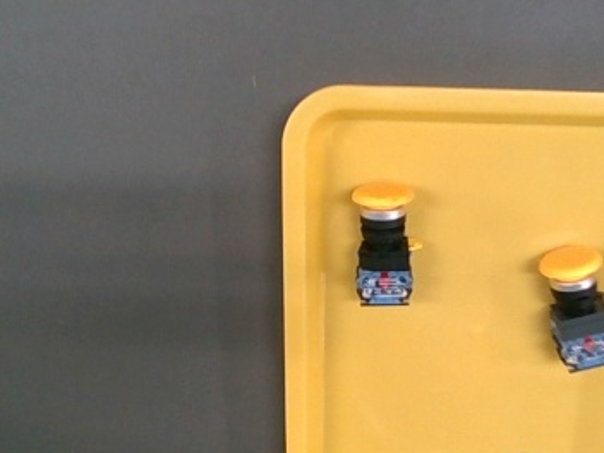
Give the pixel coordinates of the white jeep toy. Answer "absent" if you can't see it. absent
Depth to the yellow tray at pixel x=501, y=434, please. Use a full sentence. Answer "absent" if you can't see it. The yellow tray at pixel x=501, y=434 is at a depth of 48.4 cm.
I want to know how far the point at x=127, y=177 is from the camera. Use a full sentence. By my estimate, the point at x=127, y=177 is 45.9 cm from the camera.
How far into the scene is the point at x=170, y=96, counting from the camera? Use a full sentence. The estimated depth of the point at x=170, y=96 from the camera is 44.0 cm.
